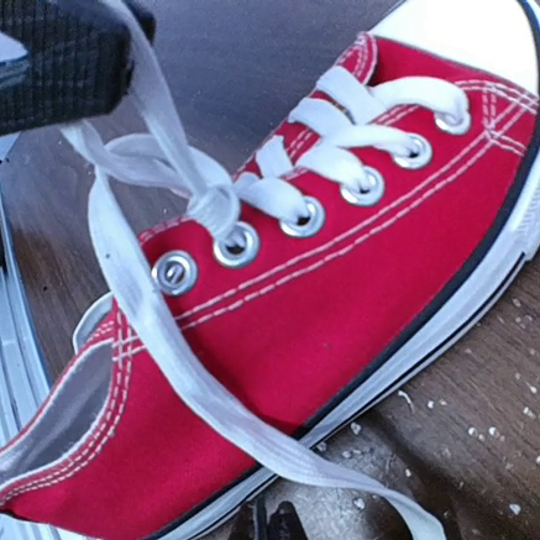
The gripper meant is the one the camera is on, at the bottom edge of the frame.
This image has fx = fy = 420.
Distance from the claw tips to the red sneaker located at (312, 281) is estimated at 58 mm.
